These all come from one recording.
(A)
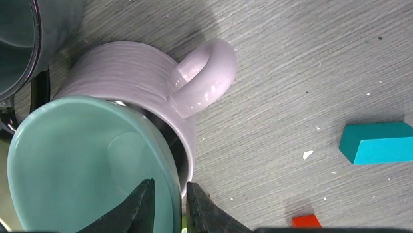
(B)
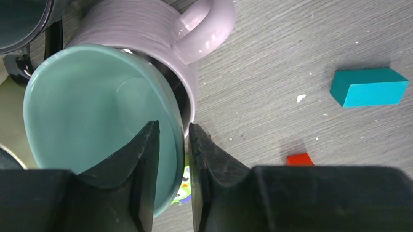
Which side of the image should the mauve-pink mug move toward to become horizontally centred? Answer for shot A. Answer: right
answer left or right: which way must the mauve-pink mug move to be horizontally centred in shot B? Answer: right
